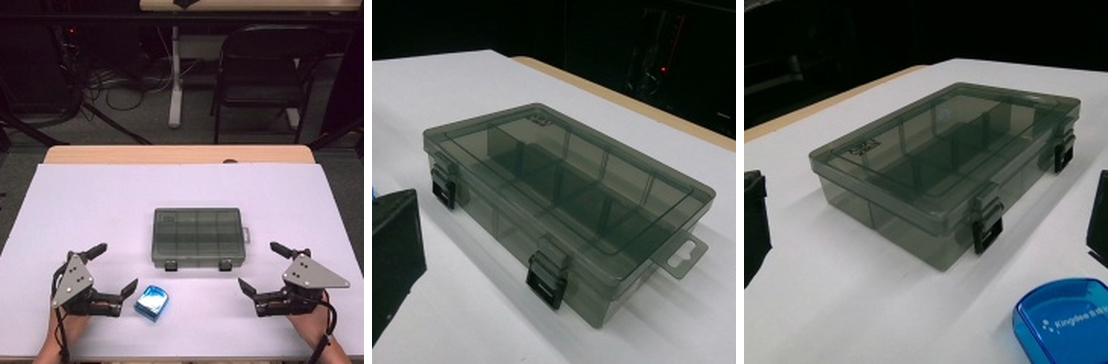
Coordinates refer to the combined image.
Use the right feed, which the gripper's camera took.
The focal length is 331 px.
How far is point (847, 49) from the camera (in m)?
1.453
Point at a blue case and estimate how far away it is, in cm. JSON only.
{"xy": [1092, 325], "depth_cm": 14.3}
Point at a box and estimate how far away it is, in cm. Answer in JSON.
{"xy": [947, 163], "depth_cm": 27.6}
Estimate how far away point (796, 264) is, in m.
0.222
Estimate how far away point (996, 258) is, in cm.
20.7
